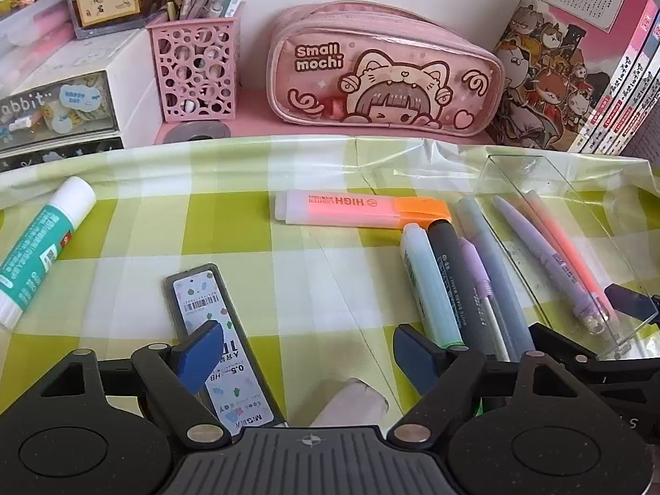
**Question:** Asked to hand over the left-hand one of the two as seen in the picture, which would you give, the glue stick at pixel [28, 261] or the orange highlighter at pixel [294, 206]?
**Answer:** The glue stick.

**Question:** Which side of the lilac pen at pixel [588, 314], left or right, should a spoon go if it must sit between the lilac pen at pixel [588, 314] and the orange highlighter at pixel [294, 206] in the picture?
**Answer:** Left.

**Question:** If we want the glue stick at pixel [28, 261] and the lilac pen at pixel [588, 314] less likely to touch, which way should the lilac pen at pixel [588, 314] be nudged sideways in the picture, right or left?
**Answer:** Right.

